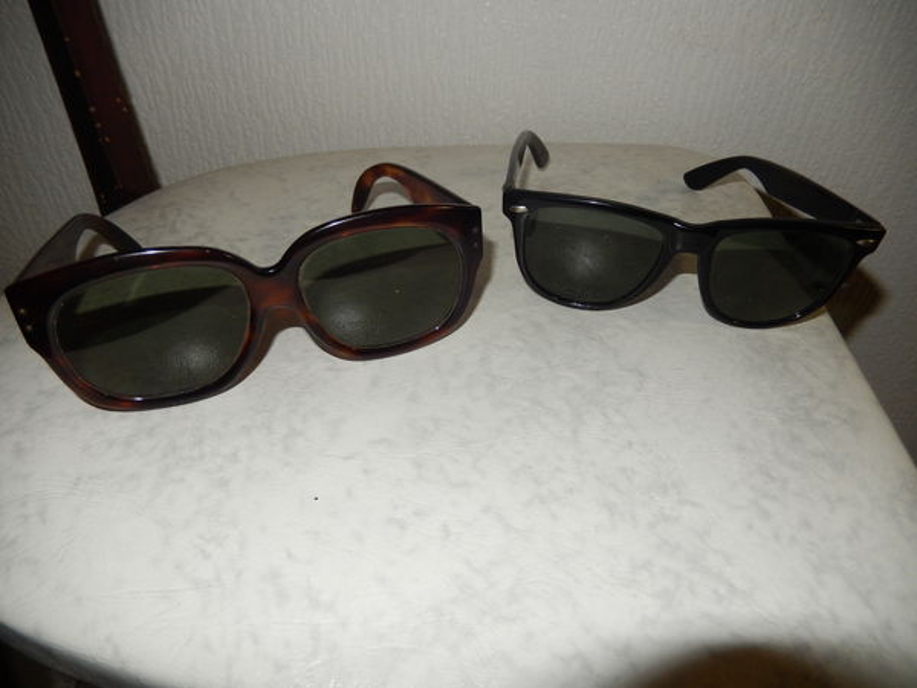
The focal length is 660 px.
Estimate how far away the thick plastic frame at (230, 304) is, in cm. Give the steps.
Endpoints: (17, 328), (482, 250)
Physical span ≈ 19.2 cm
Apparent span = √((482 - 17)² + (328 - 250)²) = 471 px
Distance from the camera = focal length × physical span / apparent span = 660 × 19.2 / 471 = 26.9 cm
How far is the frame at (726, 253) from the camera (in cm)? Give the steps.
Endpoints: (503, 196), (882, 241)
Physical span ≈ 18.2 cm
Apparent span = √((882 - 503)² + (241 - 196)²) = 382 px
Distance from the camera = focal length × physical span / apparent span = 660 × 18.2 / 382 = 31.4 cm
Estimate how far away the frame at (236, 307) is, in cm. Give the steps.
Endpoints: (17, 328), (484, 250)
Physical span ≈ 19.3 cm
Apparent span = √((484 - 17)² + (328 - 250)²) = 473 px
Distance from the camera = focal length × physical span / apparent span = 660 × 19.3 / 473 = 26.9 cm
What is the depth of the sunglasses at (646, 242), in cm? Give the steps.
Endpoints: (502, 197), (884, 238)
Physical span ≈ 18.3 cm
Apparent span = √((884 - 502)² + (238 - 197)²) = 384 px
Distance from the camera = focal length × physical span / apparent span = 660 × 18.3 / 384 = 31.5 cm
